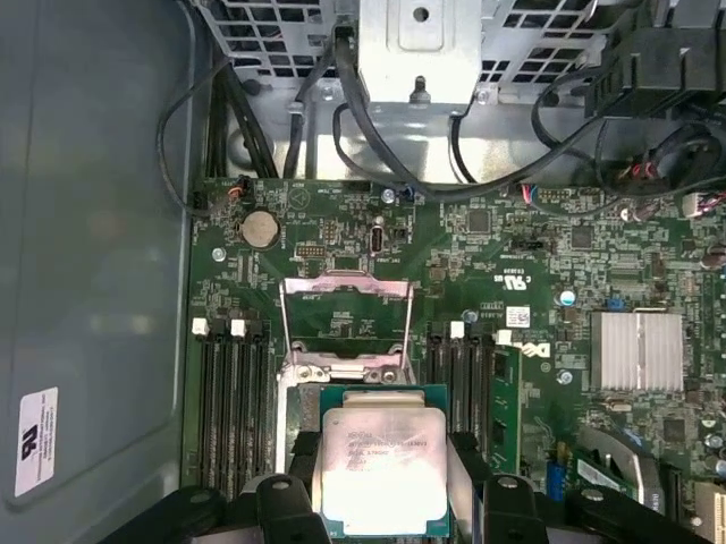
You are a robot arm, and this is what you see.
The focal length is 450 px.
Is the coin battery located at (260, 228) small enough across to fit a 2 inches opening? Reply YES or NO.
YES
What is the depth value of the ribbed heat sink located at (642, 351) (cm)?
around 23.6 centimetres
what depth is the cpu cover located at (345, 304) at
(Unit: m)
around 0.251 metres
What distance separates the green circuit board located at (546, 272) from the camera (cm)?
around 25.1 centimetres
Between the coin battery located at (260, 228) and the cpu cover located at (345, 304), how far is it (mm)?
around 63 millimetres
